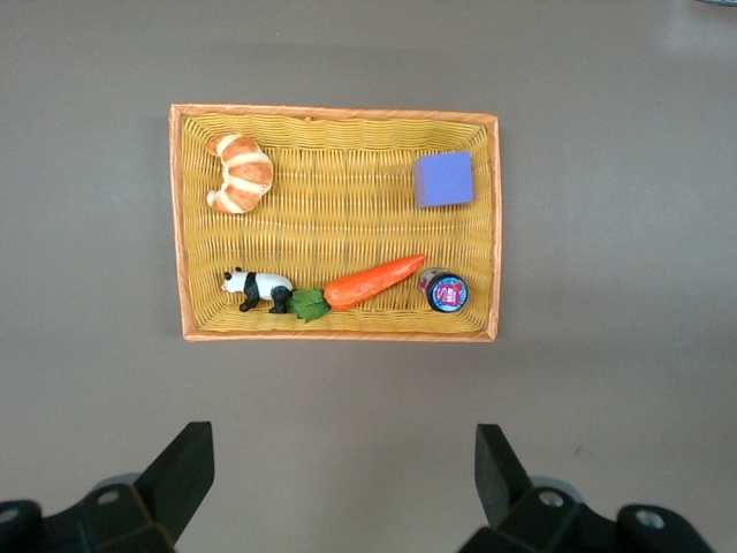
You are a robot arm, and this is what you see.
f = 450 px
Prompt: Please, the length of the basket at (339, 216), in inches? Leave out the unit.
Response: 15.6

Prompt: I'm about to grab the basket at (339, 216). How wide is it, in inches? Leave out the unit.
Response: 11.0

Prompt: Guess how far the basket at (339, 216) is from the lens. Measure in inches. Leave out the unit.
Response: 23.8

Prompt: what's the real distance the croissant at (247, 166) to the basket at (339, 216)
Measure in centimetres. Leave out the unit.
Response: 13.4

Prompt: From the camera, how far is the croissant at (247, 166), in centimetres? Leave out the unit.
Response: 54.3

